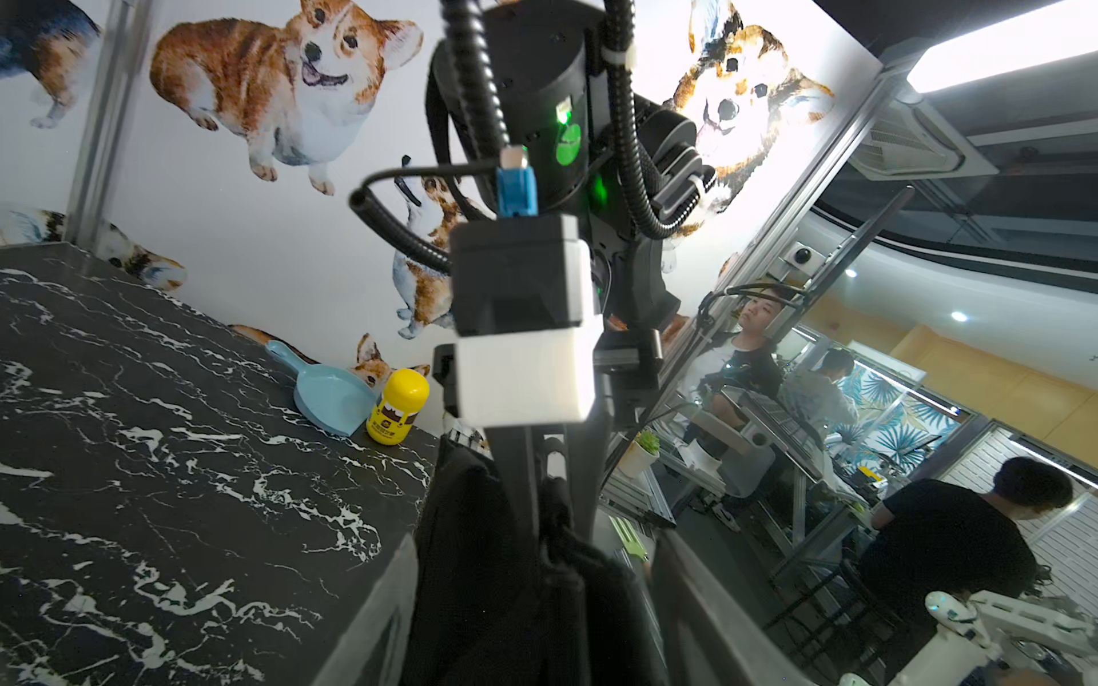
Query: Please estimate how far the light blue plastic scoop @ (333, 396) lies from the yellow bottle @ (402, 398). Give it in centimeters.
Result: 14.6 centimeters
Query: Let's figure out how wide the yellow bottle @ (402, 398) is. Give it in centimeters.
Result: 7.0 centimeters
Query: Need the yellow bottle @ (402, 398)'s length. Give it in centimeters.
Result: 12.9 centimeters
